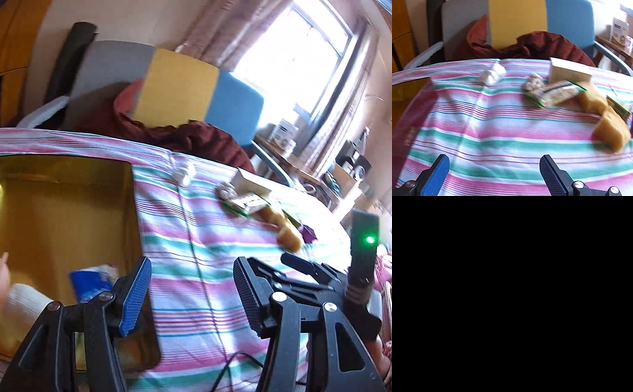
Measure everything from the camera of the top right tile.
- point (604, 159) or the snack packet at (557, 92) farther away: snack packet at (557, 92)
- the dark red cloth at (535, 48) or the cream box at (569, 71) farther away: dark red cloth
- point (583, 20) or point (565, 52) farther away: point (583, 20)
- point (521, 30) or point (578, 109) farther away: point (521, 30)
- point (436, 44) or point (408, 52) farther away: point (408, 52)
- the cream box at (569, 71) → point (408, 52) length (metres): 1.387
